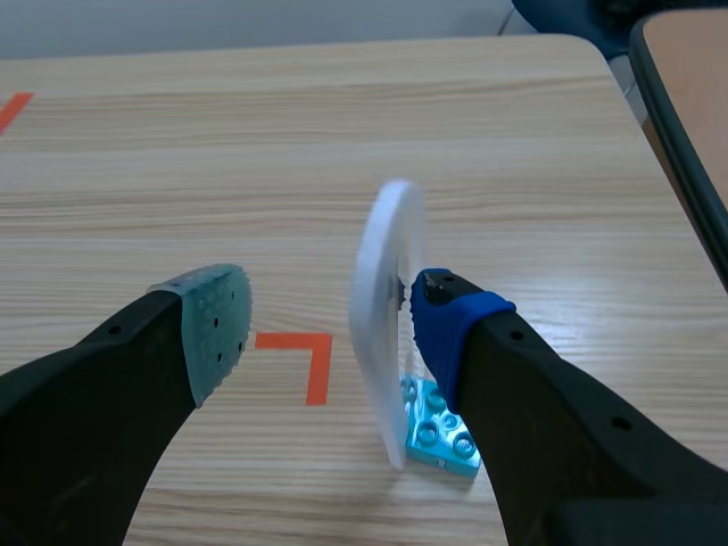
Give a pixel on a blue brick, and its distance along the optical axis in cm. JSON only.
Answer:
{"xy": [438, 430], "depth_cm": 20.8}

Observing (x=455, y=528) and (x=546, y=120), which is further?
(x=546, y=120)

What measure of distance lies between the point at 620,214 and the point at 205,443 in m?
0.288

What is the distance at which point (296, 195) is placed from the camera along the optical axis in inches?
12.61

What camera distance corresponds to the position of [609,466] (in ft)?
0.213

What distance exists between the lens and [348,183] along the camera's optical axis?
32.4 cm

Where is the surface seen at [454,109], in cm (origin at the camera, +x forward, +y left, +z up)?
(36.7, -6.9, 13.3)

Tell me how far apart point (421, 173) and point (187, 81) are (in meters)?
0.250

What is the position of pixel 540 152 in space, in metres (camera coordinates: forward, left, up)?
(0.332, -0.127, 0.088)

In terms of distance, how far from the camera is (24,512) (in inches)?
2.64

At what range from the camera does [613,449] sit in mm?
66

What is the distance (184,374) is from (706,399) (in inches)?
9.69

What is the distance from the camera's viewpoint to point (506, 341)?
96 mm

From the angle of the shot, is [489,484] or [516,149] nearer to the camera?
[489,484]

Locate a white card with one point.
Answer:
[387,330]

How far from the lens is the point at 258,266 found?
28.5cm

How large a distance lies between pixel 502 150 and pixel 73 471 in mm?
324

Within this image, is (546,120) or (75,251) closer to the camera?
(75,251)

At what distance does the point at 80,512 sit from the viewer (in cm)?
7.9
